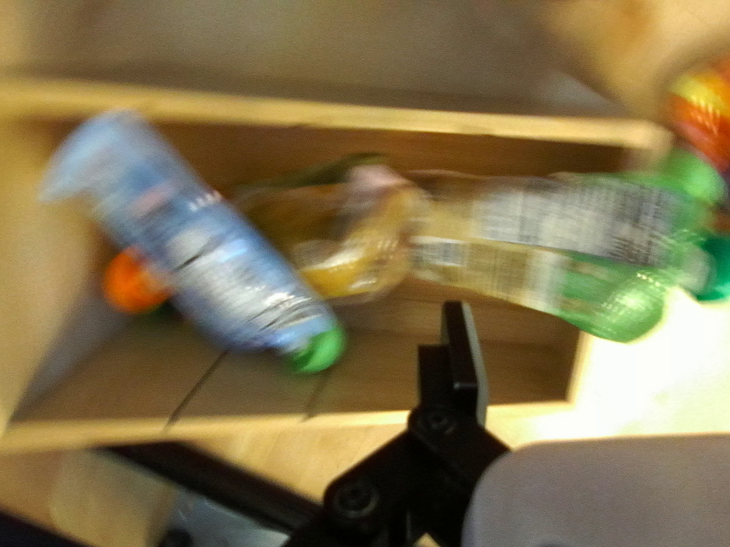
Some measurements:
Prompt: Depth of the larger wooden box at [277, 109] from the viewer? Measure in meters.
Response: 0.193m

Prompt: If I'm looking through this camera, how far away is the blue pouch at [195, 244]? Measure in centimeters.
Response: 21.7cm

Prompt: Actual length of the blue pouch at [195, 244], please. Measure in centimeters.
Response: 15.3cm

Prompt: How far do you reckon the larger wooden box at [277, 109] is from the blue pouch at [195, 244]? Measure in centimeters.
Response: 6.6cm

